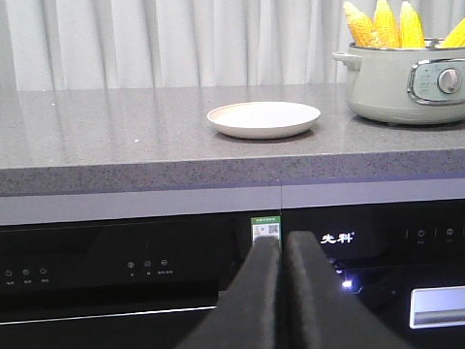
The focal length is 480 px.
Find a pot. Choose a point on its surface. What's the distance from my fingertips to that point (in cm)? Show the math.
Where the fingertips would meet: pixel (282, 264), depth ≈ 12.0 cm
Pot: pixel (431, 83), depth ≈ 76.2 cm
Forward = object depth − fingertip depth = 76.2 − 12.0 = 64.2 cm
Right of the fingertips ≈ 23.8 cm
Down from the fingertips ≈ -12.7 cm
Distance = √(forward² + right² + down²) = √(64.2² + 23.8² + (-12.7)²) = 69.6 cm
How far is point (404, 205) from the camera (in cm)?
73.8
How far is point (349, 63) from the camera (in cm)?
83.3
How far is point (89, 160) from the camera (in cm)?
68.6
